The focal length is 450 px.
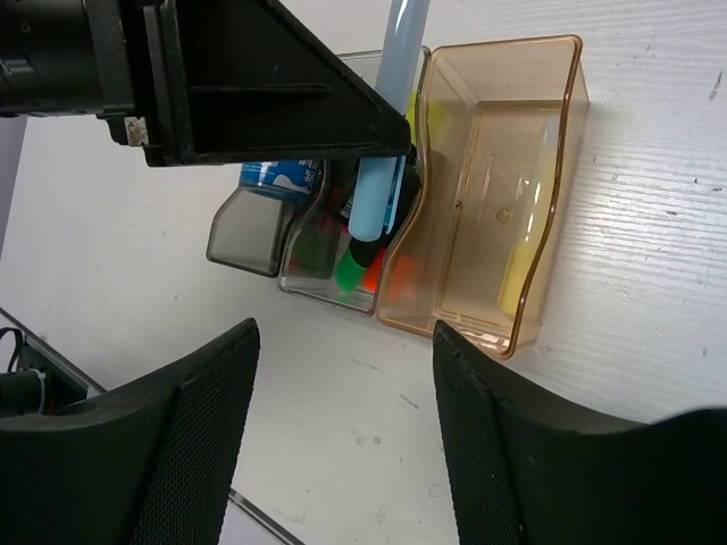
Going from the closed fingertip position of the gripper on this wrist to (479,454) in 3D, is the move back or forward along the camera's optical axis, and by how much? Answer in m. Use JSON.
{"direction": "back", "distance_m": 0.059}

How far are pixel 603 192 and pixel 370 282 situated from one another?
158 millimetres

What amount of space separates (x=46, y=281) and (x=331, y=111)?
2.189ft

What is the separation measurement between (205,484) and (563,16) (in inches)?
12.51

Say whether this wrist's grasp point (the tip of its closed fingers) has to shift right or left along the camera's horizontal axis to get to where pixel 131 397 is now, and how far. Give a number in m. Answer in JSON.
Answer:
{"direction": "left", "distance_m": 0.037}

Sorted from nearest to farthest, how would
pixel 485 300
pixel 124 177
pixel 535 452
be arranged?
pixel 535 452, pixel 485 300, pixel 124 177

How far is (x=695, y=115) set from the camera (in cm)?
23.4

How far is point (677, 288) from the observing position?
0.763 feet

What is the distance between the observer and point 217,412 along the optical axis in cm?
10.7

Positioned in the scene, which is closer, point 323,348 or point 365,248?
point 365,248

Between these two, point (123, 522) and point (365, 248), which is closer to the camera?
point (123, 522)

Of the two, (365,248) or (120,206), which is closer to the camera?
(365,248)

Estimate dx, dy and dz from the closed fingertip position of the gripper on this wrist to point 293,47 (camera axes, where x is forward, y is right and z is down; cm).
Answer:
(0.4, -1.8, -9.7)

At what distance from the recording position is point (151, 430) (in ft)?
0.24

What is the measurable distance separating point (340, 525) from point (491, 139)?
30.2 cm

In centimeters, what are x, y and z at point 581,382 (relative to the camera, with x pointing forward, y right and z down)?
(25.4, 12.5, 5.9)

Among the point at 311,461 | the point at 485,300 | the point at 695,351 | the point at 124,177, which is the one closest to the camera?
the point at 695,351

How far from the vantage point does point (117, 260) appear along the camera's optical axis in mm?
539

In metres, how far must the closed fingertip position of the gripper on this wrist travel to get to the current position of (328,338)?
0.21

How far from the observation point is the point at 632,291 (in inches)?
9.59

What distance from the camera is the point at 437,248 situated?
30.5 cm

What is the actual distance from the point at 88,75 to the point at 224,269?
0.29m

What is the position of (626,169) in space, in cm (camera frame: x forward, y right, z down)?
(25.0, 14.9, -6.2)

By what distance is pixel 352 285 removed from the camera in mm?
330

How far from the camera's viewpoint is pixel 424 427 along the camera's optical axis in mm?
305

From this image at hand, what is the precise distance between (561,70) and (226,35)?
18.1cm

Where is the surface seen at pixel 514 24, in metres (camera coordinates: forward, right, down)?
(0.292, 0.100, -0.169)
